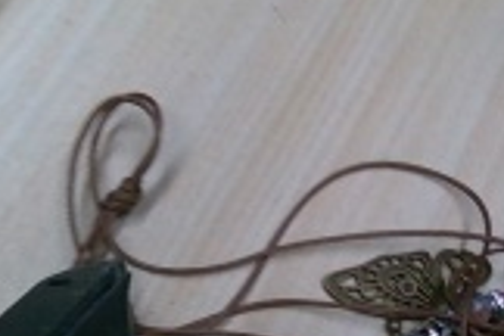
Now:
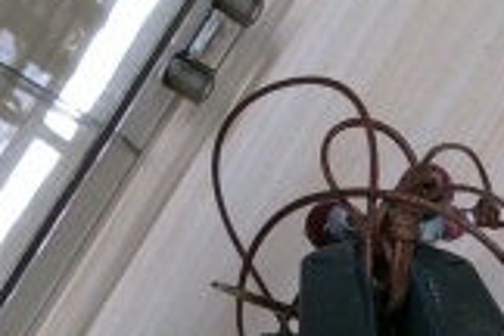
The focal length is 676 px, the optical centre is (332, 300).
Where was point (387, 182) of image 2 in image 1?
[155, 158]
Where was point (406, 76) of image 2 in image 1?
[176, 35]
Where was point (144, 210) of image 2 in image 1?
out of view
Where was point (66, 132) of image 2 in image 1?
out of view
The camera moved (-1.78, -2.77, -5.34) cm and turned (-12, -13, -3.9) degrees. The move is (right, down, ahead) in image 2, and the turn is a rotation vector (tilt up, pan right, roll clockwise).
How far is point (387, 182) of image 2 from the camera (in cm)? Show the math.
Match in image 1: (155, 158)
Lens distortion: small
Without the rotation = (155, 158) rotated by (12, 13, 3.9) degrees = (321, 1)
Shift in y = 1 - 182 = -181 px
Pixels from centre = 1 - 300 = -299 px
Depth = (focal length · move down - pixels from centre · move ahead) / shift = (676 · (-2.77) - (-299) · (-5.34)) / (-181) = (-1872.52 - 1596.66) / (-181) = -3469.18 / (-181) = 19.2 cm
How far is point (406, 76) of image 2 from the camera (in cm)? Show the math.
Match in image 1: (176, 35)
Lens distortion: small
Without the rotation = (176, 35) rotated by (12, 13, 3.9) degrees = (349, -143)
Shift in y = -143 - 76 = -219 px
Pixels from centre = -143 - 300 = -443 px
Depth = (focal length · move down - pixels from centre · move ahead) / shift = (676 · (-2.77) - (-443) · (-5.34)) / (-219) = (-1872.52 - 2365.62) / (-219) = -4238.14 / (-219) = 19.4 cm
